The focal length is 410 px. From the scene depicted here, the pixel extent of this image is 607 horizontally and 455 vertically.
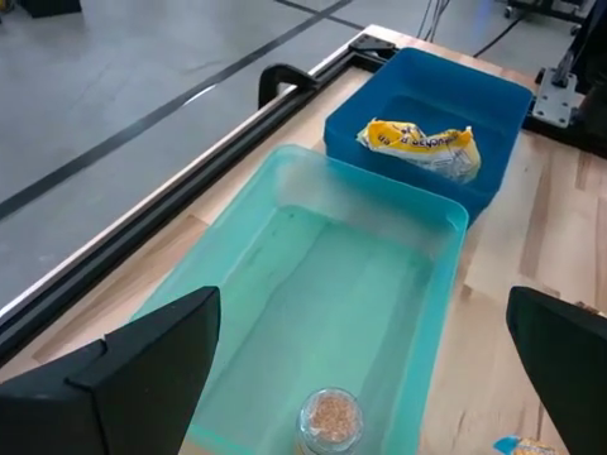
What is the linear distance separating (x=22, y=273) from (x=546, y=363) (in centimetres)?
161.2

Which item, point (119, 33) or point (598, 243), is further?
point (119, 33)

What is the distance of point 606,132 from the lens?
53.0 centimetres

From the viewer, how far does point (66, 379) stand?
0.203 ft

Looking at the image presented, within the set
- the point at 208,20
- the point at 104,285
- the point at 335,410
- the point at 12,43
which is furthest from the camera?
the point at 208,20

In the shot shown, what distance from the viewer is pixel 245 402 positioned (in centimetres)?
29.4

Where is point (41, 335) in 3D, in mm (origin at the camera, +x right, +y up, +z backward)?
(-197, -81, -318)

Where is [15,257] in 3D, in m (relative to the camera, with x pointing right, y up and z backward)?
(-0.959, -0.100, -1.420)

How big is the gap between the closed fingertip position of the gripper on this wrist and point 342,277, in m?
0.267

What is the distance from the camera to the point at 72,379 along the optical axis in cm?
6.2

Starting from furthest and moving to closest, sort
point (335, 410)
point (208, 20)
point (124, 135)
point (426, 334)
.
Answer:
point (208, 20) > point (124, 135) > point (426, 334) > point (335, 410)

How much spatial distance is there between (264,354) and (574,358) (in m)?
0.265

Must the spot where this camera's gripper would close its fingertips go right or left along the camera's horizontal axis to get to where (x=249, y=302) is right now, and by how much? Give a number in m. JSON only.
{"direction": "left", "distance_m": 0.062}

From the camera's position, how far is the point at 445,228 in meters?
0.367

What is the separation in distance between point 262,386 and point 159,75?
2.288 meters

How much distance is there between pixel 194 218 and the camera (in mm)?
407

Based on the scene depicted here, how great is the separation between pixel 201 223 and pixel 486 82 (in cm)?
41.8

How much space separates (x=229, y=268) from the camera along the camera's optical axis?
0.370 meters

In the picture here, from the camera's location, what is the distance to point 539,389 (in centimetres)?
9.0

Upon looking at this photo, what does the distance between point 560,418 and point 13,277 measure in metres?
1.622

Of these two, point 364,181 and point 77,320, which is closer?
point 77,320

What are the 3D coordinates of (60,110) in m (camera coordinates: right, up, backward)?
(-1.139, 0.549, -1.989)

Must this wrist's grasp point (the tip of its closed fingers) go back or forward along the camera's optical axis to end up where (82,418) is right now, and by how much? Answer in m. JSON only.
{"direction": "back", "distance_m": 0.050}

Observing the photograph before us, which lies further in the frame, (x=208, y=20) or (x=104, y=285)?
(x=208, y=20)

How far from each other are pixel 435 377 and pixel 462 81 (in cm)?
41.8

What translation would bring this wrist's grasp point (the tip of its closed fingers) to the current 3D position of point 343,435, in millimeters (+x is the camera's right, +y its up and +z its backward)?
(5, -97, -120)

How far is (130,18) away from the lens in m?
2.691
